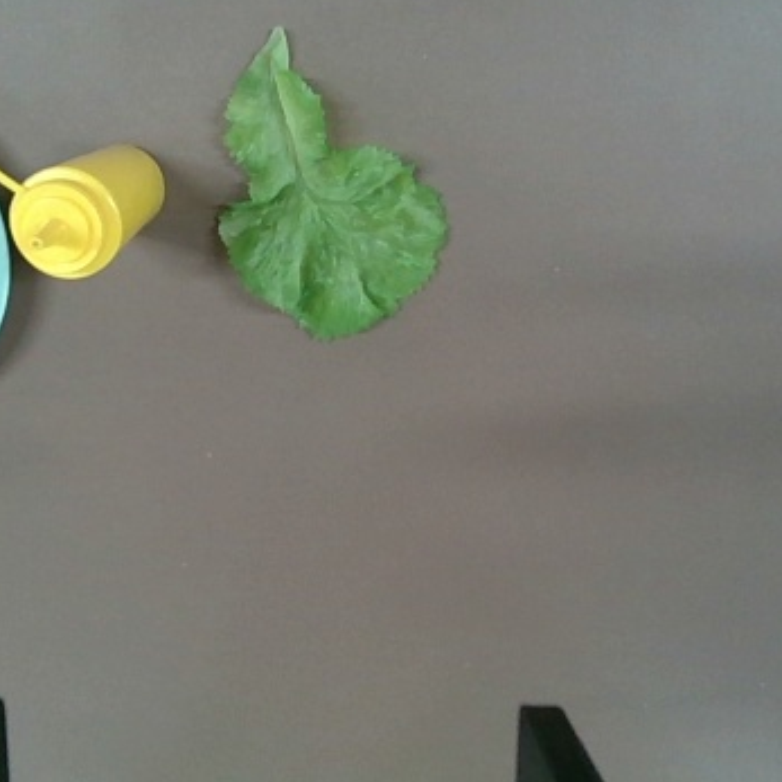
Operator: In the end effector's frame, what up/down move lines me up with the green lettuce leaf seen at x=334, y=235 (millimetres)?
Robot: You'd move 118 mm up.
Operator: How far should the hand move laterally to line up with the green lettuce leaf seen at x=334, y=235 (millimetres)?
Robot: It's 18 mm to the right.
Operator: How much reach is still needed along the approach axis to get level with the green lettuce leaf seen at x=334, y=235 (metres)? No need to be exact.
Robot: Something like 0.35 m.
